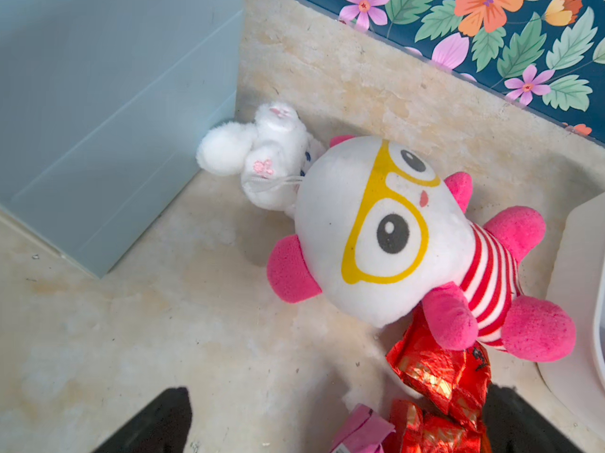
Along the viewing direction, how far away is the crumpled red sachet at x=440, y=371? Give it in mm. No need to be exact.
206 millimetres
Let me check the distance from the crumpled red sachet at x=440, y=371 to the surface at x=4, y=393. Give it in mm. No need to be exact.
247 millimetres
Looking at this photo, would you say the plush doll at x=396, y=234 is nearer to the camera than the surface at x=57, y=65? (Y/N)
N
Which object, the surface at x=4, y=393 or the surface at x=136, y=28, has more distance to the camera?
The surface at x=4, y=393
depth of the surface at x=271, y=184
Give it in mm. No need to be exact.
212 millimetres
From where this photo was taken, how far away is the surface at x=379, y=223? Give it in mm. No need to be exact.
174 millimetres
